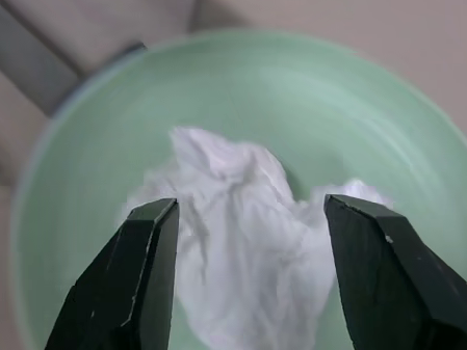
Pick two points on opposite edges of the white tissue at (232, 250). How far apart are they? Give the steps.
Real size ≈ 7.6 cm
Opposite edges: (193, 330), (278, 161)
Size in the image = √((278 - 193)² + (330 - 161)²) = 189 px
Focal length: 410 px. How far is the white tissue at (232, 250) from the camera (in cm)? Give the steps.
Depth = focal length × real size / size in the image = 410 × 7.6 / 189 = 16.5 cm
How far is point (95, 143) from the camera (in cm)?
16.8
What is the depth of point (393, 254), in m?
0.070
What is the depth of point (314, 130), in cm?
18.9
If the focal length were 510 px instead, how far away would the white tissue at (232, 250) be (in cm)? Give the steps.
Depth = focal length × real size / size in the image = 510 × 7.6 / 189 = 20.5 cm
